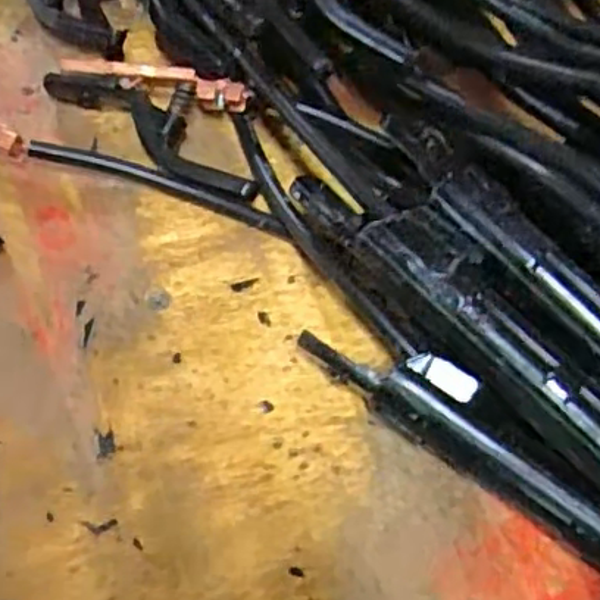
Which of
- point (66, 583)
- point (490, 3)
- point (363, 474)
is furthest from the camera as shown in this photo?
point (490, 3)

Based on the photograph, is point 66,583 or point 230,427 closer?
point 66,583

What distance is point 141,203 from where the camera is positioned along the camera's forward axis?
0.399 meters

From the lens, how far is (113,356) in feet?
1.177

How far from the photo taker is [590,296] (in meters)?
0.338

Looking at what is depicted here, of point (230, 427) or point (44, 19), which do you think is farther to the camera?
point (44, 19)

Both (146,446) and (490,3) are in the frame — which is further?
(490,3)

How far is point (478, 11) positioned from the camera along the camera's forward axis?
38.7 centimetres

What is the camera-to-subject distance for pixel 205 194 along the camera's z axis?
0.400 meters

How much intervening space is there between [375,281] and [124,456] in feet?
0.434

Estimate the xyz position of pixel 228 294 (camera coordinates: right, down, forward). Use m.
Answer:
(-0.033, -0.002, 0.381)

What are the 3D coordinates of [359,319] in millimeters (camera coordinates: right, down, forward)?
(27, 10, 381)

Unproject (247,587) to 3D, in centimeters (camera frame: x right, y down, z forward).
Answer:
(-2.1, 11.3, 31.9)

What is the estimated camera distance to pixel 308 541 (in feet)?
1.084

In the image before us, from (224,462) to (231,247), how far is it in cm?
10.7

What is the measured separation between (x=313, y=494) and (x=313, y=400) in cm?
4.2

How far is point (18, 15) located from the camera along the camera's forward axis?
443mm

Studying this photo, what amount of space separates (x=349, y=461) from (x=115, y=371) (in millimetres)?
109

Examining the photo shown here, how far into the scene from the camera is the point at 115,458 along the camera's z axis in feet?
1.109

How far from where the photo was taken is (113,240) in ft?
1.276

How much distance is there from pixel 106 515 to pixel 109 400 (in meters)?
0.050

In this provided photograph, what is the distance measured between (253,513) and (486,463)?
9.6 centimetres

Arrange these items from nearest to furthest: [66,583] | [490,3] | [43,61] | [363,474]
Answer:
[66,583] < [363,474] < [490,3] < [43,61]
